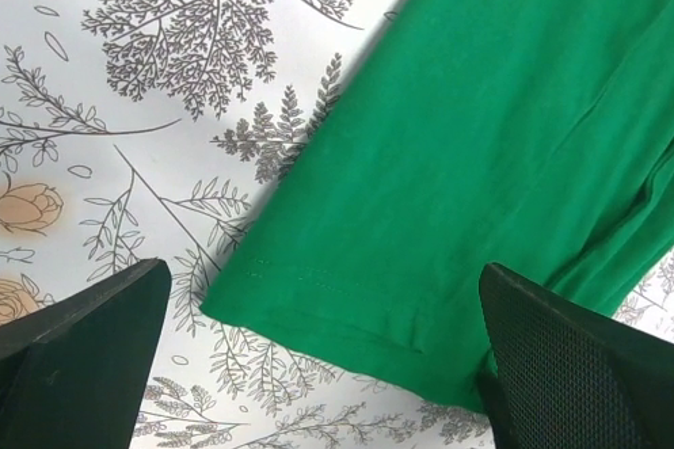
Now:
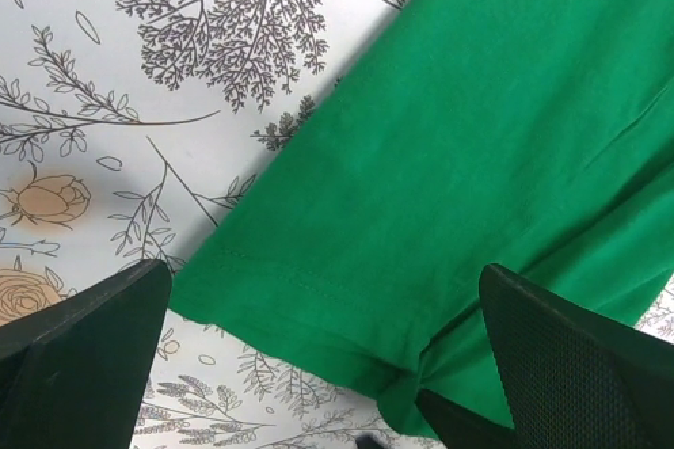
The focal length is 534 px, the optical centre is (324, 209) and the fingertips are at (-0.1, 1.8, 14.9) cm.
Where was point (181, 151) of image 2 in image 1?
[146, 157]
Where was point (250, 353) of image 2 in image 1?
[221, 351]
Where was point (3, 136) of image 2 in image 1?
out of view
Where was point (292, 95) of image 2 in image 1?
[246, 103]
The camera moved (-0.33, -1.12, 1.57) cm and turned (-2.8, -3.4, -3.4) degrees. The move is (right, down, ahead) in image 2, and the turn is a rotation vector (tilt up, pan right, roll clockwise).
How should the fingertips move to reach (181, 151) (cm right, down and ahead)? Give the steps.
Same point in image 1: (146, 157)
Lens distortion: small
Without the rotation = (146, 157) rotated by (2.8, 3.4, 3.4) degrees = (184, 122)
Disparity in y = 122 - 151 = -29 px
Pixels from centre = 122 - 209 = -87 px
Depth = (focal length * move down - pixels from centre * move ahead) / disparity = (534 * (-1.12) - (-87) * 1.57) / (-29) = (-598.08 - (-136.59)) / (-29) = -461.49 / (-29) = 15.9 cm
Right of the camera = (x - centre x) * depth / focal length = (181 - 324) * 15.9 / 534 = -4.3 cm
Down from the camera = (y - centre y) * depth / focal length = (151 - 209) * 15.9 / 534 = -1.7 cm
From the fingertips = (right, down, depth) - fingertips = (-4.3, -1.7, 15.9) - (-0.1, 1.8, 14.9) = (-4.2, -3.5, 1.0) cm
Is that point where the fingertips would close? no
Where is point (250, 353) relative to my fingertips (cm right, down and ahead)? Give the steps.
Same point in image 1: (221, 351)
Lens distortion: small
Without the rotation = (221, 351) rotated by (2.8, 3.4, 3.4) degrees = (247, 317)
Disparity in y = 317 - 353 = -36 px
Pixels from centre = 317 - 209 = 108 px
Depth = (focal length * move down - pixels from centre * move ahead) / disparity = (534 * (-1.12) - 108 * 1.57) / (-36) = (-598.08 - 169.56) / (-36) = -767.64 / (-36) = 21.3 cm
Right of the camera = (x - centre x) * depth / focal length = (250 - 324) * 21.3 / 534 = -3.0 cm
Down from the camera = (y - centre y) * depth / focal length = (353 - 209) * 21.3 / 534 = 5.7 cm
From the fingertips = (right, down, depth) - fingertips = (-3.0, 5.7, 21.3) - (-0.1, 1.8, 14.9) = (-2.9, 3.9, 6.4) cm
Is that point where the fingertips would close? no
